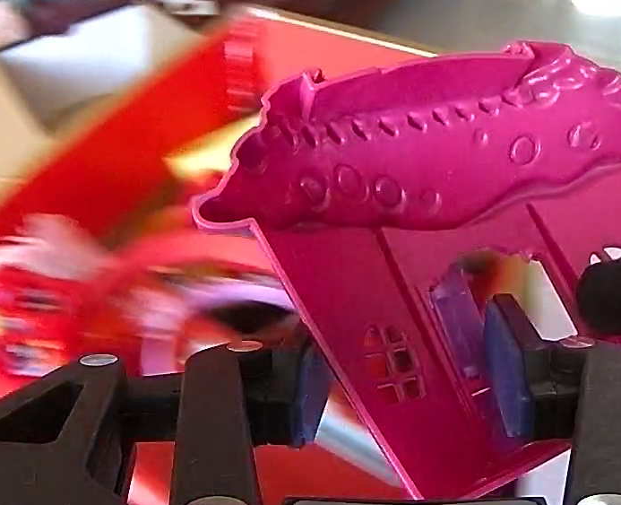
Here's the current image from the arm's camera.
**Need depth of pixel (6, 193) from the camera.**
Estimated at 34.6 cm.

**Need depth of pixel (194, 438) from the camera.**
Estimated at 8.1 cm.

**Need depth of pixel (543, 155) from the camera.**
Estimated at 14.5 cm.

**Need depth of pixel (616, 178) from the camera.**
Estimated at 14.8 cm.

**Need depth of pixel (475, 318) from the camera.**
Estimated at 14.0 cm.

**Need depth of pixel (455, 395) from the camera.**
Estimated at 13.7 cm.

